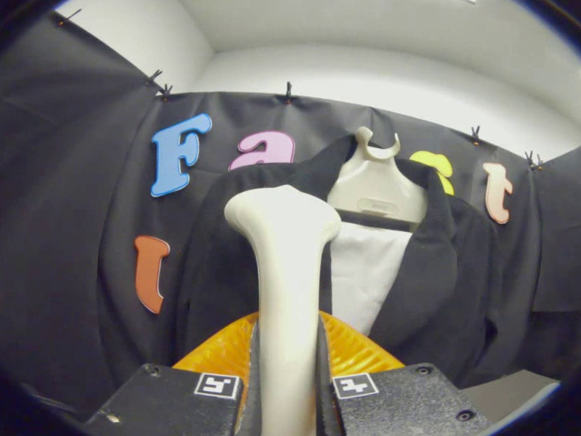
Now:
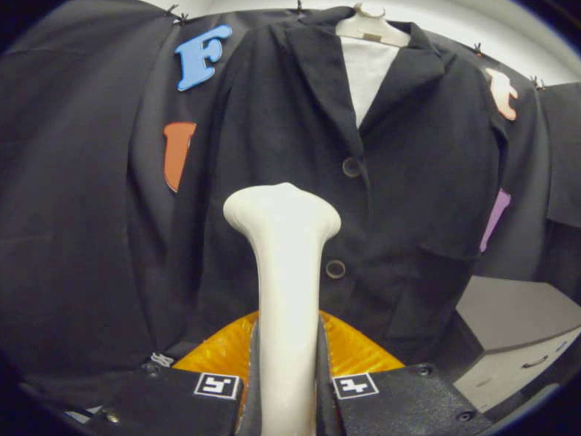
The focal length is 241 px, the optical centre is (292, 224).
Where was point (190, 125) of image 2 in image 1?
[163, 244]
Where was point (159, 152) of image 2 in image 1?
[130, 265]
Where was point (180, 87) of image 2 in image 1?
[153, 192]
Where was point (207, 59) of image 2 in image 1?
[182, 160]
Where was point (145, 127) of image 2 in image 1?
[116, 232]
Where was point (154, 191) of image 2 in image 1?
[127, 304]
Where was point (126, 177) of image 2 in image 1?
[96, 281]
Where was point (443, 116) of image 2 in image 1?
[447, 337]
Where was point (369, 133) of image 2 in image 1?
hidden
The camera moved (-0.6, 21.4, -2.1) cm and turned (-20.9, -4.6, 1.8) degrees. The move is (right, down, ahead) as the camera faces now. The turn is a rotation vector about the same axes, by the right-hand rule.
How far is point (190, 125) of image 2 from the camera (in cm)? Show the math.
Match in image 1: (163, 244)
Lens distortion: too large to triangulate
Depth by eye ≈ 74.0 cm
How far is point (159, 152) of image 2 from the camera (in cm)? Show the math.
Match in image 1: (130, 265)
Lens distortion: too large to triangulate
Depth by eye ≈ 77.5 cm
